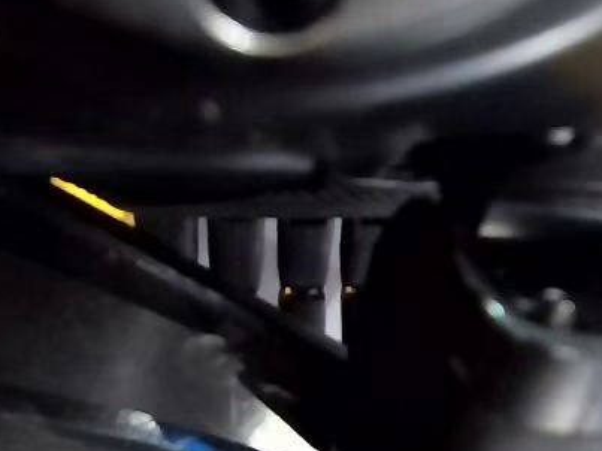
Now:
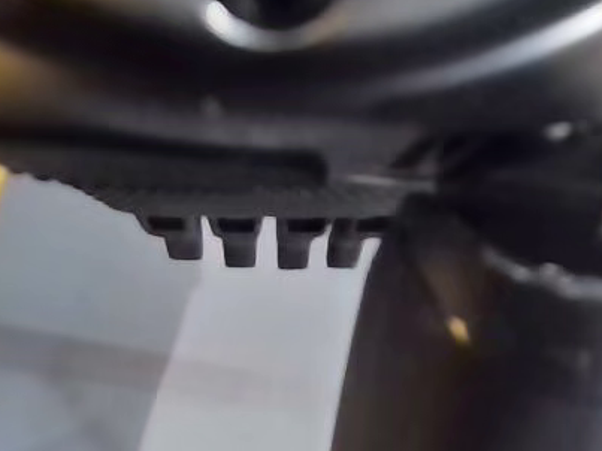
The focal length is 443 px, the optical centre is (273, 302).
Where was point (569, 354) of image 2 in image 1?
moved
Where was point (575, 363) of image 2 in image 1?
moved
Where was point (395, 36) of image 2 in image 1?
moved
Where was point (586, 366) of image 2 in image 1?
moved
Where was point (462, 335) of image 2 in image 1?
moved
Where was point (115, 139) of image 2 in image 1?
on the gripper
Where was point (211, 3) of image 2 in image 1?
moved
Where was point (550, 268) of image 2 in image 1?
moved
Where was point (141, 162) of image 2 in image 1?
on the gripper
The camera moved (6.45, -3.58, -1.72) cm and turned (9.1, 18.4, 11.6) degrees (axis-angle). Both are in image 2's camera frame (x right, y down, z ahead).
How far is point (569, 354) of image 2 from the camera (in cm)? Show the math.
Match in image 1: it moved, so can't triangulate
Depth ≈ 4.4 cm
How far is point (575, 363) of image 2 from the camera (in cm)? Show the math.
Match in image 1: it moved, so can't triangulate
Depth ≈ 4.4 cm
